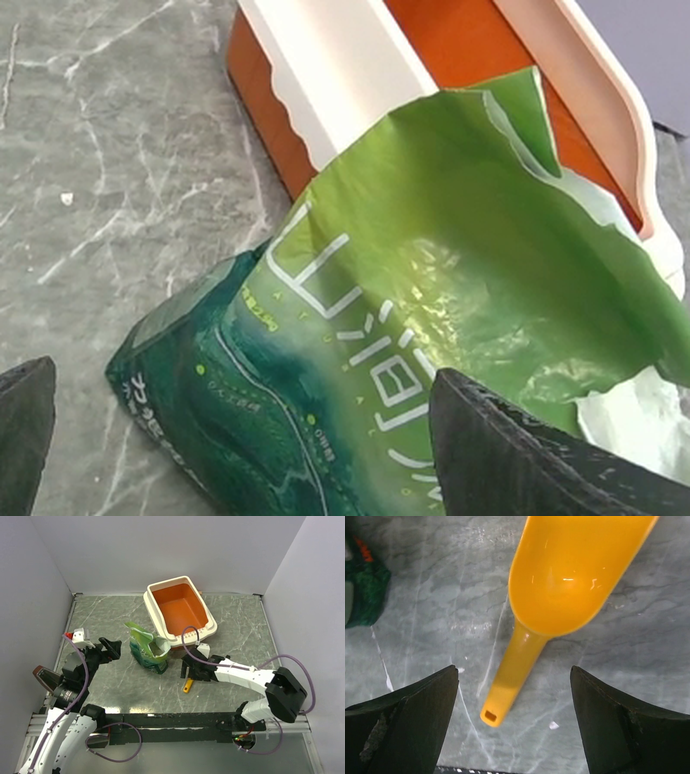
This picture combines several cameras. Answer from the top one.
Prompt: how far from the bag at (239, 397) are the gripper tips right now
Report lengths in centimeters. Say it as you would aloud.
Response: sixteen centimetres

